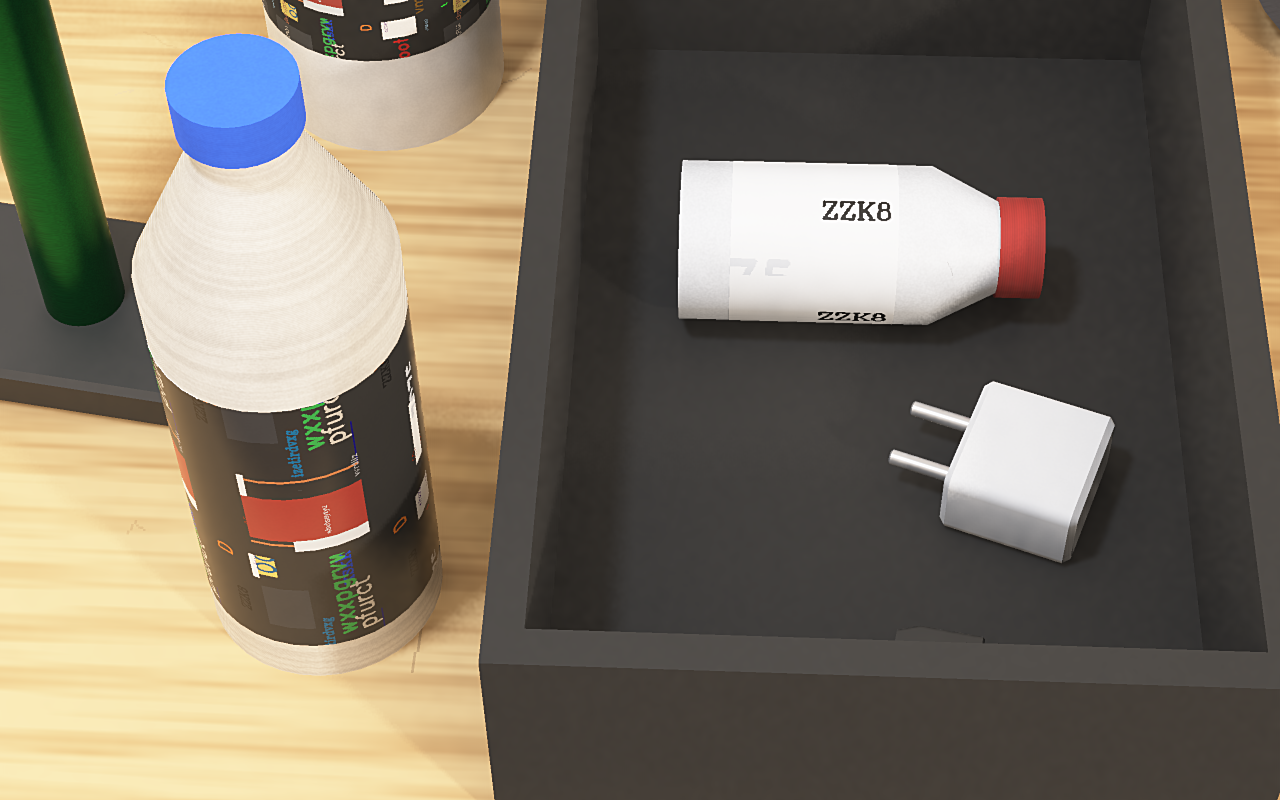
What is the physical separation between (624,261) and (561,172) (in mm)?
80

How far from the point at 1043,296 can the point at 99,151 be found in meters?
0.31

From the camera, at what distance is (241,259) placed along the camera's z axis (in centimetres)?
58.4

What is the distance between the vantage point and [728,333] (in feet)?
2.53

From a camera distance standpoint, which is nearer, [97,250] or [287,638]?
[287,638]

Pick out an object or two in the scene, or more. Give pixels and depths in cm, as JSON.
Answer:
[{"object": "charger", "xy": [1019, 469], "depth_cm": 70.9}]

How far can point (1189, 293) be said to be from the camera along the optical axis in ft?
2.41

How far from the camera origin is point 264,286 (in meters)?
0.59

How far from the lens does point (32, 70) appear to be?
0.68 m

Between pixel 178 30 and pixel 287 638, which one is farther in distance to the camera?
pixel 178 30

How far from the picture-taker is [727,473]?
739mm

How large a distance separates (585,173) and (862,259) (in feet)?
0.35

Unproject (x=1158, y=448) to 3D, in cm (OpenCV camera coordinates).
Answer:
(15.1, 1.4, 74.2)

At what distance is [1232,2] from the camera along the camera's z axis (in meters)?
0.86

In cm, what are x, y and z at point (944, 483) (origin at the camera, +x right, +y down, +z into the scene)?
(8.5, 2.3, 71.1)

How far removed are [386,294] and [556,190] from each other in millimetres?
115

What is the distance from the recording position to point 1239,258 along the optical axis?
0.69 m

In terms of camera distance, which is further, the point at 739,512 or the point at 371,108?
the point at 371,108
